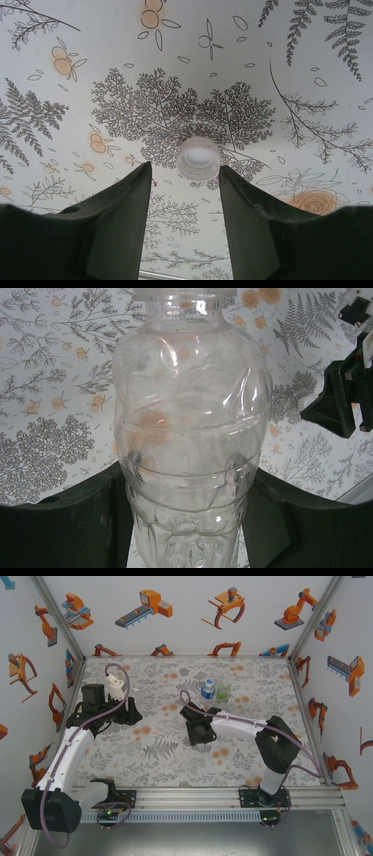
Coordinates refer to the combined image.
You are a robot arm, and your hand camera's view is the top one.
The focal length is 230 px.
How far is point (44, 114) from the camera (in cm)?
15.8
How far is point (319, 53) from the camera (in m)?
0.127
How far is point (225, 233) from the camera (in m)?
0.216
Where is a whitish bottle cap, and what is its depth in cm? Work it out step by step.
Position in the image: (198, 157)
Edge pixels: (177, 158), (219, 158)
Span in the image = 219 − 177 = 42 px
Physical span ≈ 3.0 cm
Distance from the camera = focal length × physical span ÷ span in the image = 230 × 3.0 ÷ 42 = 16.4 cm
